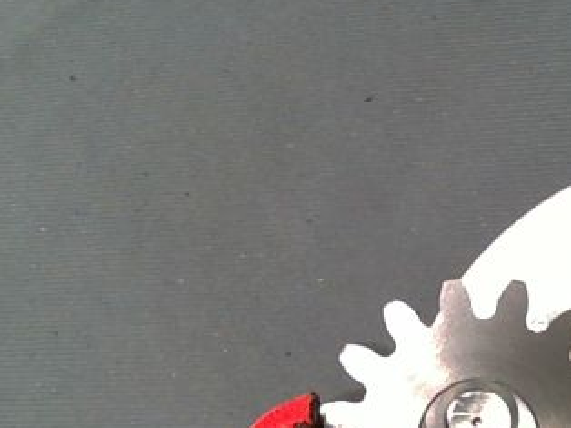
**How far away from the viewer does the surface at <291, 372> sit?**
Approximately 0.152m.

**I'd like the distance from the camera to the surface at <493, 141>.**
I'd say 0.151m.

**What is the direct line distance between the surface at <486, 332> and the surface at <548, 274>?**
My estimate is 0.058m.

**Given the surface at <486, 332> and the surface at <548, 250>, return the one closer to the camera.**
The surface at <486, 332> is closer to the camera.

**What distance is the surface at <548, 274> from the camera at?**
Estimated at 0.136m.

